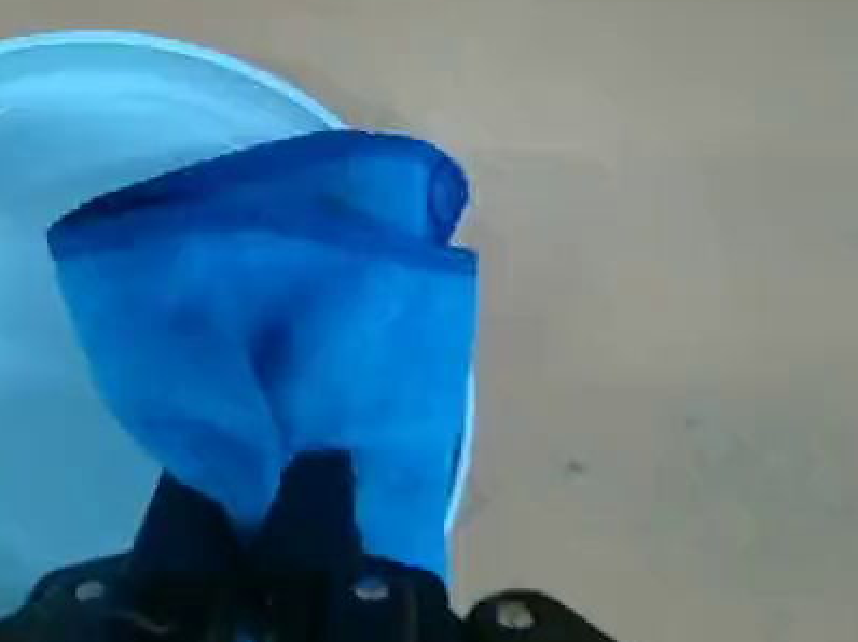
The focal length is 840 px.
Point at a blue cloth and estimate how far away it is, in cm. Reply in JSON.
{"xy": [270, 300], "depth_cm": 14.0}
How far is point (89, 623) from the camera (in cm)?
9.5
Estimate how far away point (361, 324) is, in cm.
14.3
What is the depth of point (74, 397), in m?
0.24
